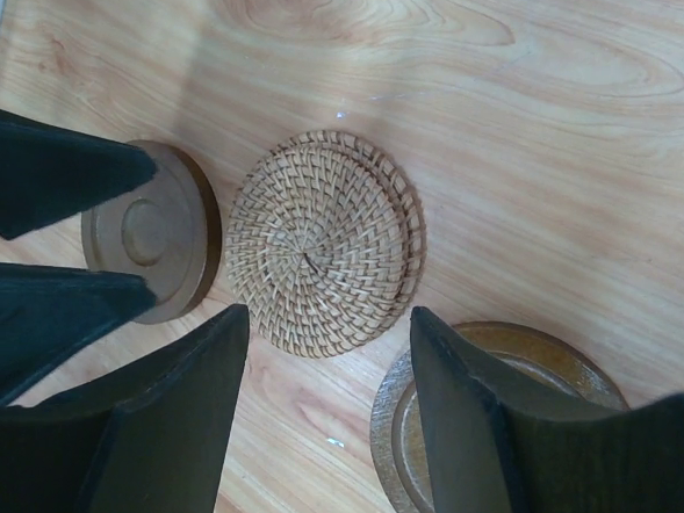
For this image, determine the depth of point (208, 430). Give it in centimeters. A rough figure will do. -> About 11 cm
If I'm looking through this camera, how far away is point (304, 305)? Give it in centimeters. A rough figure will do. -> About 22 cm
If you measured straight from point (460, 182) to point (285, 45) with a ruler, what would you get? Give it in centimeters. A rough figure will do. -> About 11 cm
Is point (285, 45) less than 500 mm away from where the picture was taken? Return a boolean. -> True
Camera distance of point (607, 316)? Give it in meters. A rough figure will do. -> About 0.17 m
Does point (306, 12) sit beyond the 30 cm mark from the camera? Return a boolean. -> False
